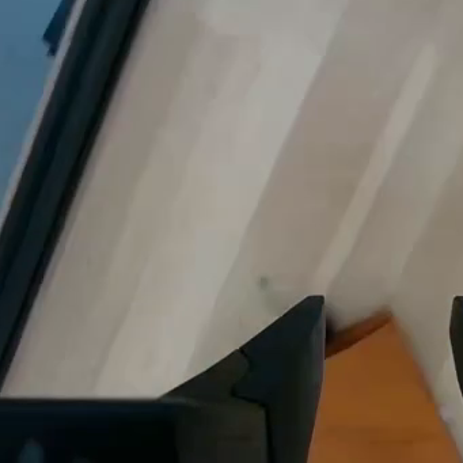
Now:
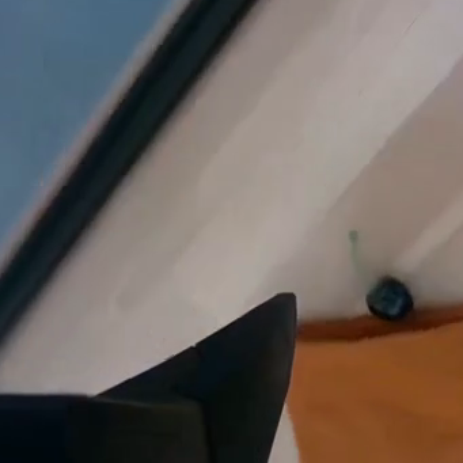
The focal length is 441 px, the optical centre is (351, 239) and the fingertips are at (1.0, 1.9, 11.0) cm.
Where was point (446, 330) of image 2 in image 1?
[370, 340]
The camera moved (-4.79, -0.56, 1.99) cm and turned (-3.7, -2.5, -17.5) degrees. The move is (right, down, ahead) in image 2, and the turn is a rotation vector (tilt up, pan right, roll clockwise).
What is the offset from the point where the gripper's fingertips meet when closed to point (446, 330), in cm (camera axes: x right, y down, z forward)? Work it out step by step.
Same point in image 1: (370, 340)
Lens distortion: small
Corrected for the turn = (370, 340) rotated by (3.7, 2.5, 17.5) degrees = (362, 315)
Disparity in x = 362 - 446 = -84 px
Pixels from centre = 362 - 351 = 11 px
Depth = (focal length * move right - pixels from centre * move ahead) / disparity = (441 * (-4.79) - 11 * 1.99) / (-84) = (-2112.39 - 21.89) / (-84) = -2134.28 / (-84) = 25.4 cm
Right of the camera = (x - centre x) * depth / focal length = (446 - 351) * 25.4 / 441 = 5.5 cm
Down from the camera = (y - centre y) * depth / focal length = (330 - 239) * 25.4 / 441 = 5.2 cm
Offset = (right, down, depth) - fingertips = (5.5, 5.2, 25.4) - (1.0, 1.9, 11.0) = (4.5, 3.3, 14.4) cm
Between the fingers? no
